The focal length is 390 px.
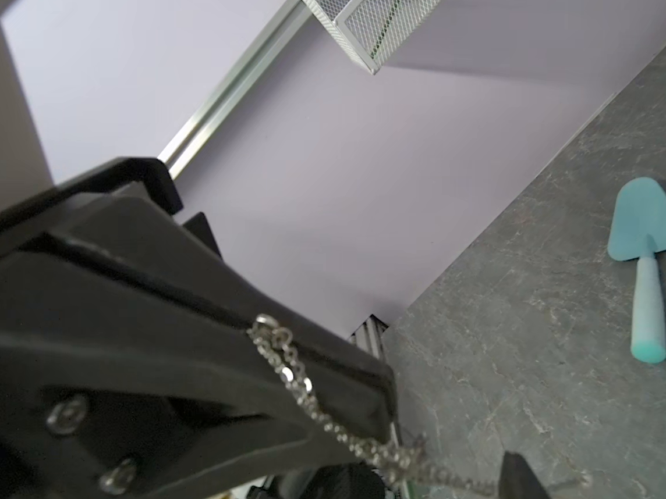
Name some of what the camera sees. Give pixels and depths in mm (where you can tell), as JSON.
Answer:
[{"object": "silver necklace", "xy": [305, 389]}, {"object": "teal trowel", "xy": [644, 233], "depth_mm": 338}]

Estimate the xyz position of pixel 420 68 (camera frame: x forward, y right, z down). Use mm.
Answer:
(544, 127, -239)

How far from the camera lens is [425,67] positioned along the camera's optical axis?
21.38 inches

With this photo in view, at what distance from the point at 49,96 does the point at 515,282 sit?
60.7 centimetres

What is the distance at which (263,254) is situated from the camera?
25.48 inches

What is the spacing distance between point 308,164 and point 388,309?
10.76 inches

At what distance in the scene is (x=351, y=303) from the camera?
0.688 metres

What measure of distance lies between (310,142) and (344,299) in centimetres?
25.2

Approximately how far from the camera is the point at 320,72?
1.791ft

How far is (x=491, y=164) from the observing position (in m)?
0.596

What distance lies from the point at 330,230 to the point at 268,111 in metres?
0.180

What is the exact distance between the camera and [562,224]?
0.451 m

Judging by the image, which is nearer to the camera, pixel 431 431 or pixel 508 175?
pixel 431 431

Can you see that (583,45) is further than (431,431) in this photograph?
Yes

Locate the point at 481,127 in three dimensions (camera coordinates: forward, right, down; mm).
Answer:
(574, 231, -177)

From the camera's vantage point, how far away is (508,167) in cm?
59.7

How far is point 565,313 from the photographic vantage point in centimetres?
37.6

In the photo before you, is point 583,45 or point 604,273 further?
point 583,45
